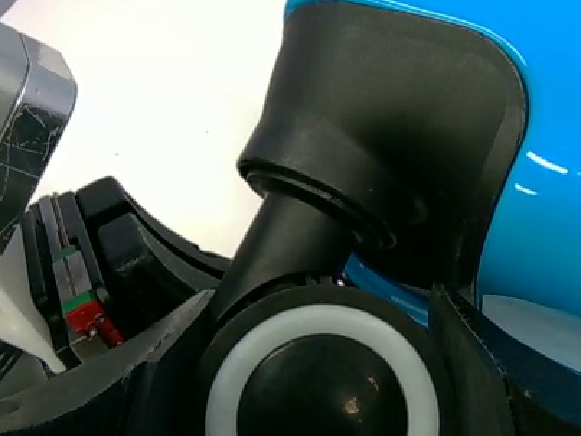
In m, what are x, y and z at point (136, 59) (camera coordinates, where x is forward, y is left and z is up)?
(0.485, 0.126, 0.130)

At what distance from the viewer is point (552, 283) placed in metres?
0.111

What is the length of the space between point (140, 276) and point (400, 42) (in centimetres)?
8.3

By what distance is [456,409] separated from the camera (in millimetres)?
105

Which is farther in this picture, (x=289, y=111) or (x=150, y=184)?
(x=150, y=184)

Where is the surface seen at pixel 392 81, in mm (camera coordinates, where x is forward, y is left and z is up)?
(121, -22, 29)

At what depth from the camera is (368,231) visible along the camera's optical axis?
12.3cm

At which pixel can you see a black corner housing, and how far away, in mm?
(402, 121), 120 mm

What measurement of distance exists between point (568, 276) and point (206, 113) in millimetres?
361

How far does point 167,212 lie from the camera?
415 millimetres

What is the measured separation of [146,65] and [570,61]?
418 millimetres

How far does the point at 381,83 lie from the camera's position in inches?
4.81

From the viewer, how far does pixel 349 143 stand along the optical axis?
123 mm

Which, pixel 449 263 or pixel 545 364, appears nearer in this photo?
pixel 545 364

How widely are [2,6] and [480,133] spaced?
23.46 inches

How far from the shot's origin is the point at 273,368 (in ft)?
0.344

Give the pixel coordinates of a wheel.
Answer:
(319,417)

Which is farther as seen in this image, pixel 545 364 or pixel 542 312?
pixel 542 312

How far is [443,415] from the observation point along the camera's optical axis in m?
0.099
